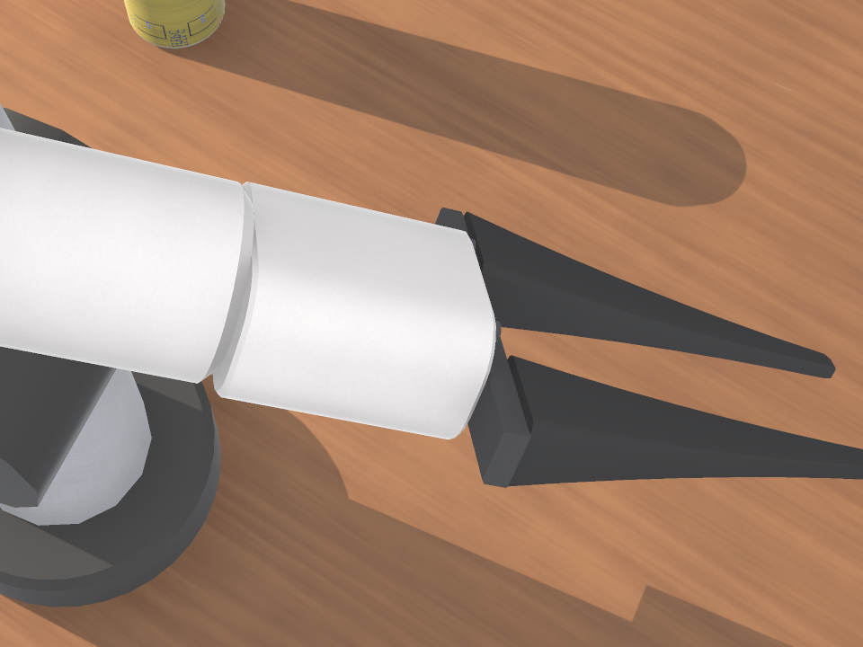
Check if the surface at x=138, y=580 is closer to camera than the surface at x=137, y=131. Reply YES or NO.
YES.
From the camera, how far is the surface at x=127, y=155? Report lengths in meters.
0.863
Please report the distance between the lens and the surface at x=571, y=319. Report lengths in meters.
0.397
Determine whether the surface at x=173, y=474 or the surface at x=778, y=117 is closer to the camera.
surface at x=173, y=474
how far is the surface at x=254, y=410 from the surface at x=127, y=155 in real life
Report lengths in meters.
0.162
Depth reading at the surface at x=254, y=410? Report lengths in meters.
0.803
